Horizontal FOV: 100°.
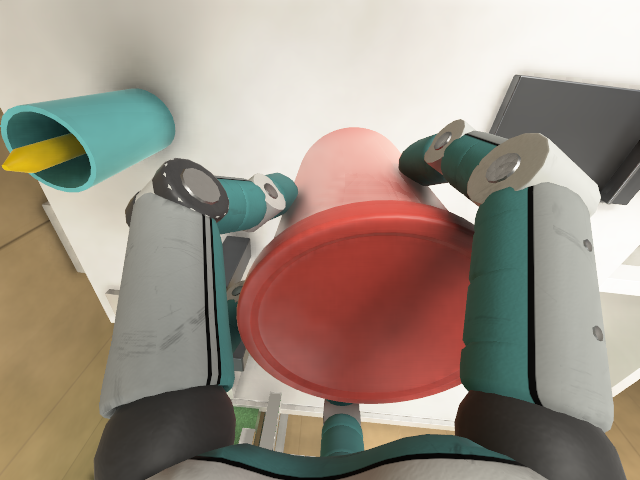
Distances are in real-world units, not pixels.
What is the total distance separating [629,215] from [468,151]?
46.9 centimetres

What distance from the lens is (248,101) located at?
303 mm

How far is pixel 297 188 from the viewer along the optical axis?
0.12 meters

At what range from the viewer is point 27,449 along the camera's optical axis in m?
0.73

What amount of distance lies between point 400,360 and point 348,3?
30.7 centimetres

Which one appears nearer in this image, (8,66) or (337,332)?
(337,332)

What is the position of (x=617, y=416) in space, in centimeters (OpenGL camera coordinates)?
(170.8, -101.4, -154.4)

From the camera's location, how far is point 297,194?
0.12 metres

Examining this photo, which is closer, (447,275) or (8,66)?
(447,275)

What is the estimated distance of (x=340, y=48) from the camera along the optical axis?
271 mm

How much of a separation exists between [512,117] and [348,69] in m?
0.18

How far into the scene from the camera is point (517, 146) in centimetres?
5.8

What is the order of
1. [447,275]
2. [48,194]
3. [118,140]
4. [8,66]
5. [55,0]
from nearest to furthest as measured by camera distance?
1. [447,275]
2. [118,140]
3. [55,0]
4. [8,66]
5. [48,194]

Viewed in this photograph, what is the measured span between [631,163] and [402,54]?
0.929 feet

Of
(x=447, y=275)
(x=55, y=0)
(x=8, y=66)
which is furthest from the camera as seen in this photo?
(x=8, y=66)

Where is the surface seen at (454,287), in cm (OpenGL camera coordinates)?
(4.0, -1.4, -8.0)

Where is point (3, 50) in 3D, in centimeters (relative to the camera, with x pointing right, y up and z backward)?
(-33.7, 20.2, -28.7)

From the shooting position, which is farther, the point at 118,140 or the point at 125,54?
the point at 125,54

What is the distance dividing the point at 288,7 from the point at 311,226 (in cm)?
28.7

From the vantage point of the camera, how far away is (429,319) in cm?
8.9

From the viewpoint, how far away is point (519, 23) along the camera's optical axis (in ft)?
0.83

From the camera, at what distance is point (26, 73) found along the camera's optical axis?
0.30m

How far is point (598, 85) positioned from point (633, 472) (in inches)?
82.53
